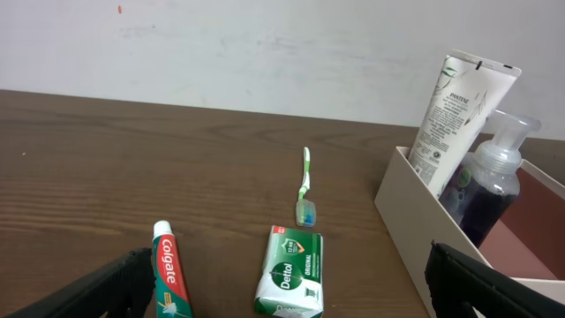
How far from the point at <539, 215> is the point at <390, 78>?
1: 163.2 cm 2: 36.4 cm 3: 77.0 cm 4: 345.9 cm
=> 2
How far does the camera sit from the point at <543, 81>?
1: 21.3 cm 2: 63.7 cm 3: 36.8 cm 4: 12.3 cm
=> 2
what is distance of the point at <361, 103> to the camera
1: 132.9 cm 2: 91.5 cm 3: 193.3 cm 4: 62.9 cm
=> 4
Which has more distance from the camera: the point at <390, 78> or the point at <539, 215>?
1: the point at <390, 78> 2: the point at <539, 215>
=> 1
